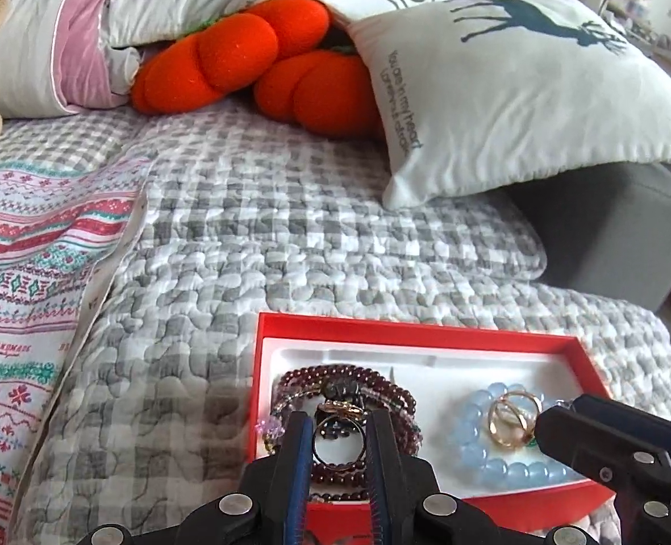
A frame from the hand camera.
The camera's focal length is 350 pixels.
Input: If you stretched a string from the spot at (620, 444) straight to the spot at (50, 19), how long would it be? Report lengths in cm. Answer in a sentence.
Output: The vector from the spot at (620, 444) to the spot at (50, 19) has a length of 84 cm.
Input: Can you tell how far the spot at (559, 92) is from the camera? Report lengths in cm. Answer in a sentence.
Output: In camera coordinates, the spot at (559, 92) has a depth of 36 cm.
Input: in the picture how much farther away the spot at (609, 105) is than the spot at (363, 412)
Report lengths in cm. Answer in a sentence.
Output: The distance from the camera to the spot at (609, 105) minus the distance to the spot at (363, 412) comes out to 17 cm.
Input: Please identify which of the spot at (620, 444) and the spot at (229, 407) is nearest the camera. Answer in a sentence.
Output: Measured from the camera, the closer of the spot at (620, 444) and the spot at (229, 407) is the spot at (620, 444).
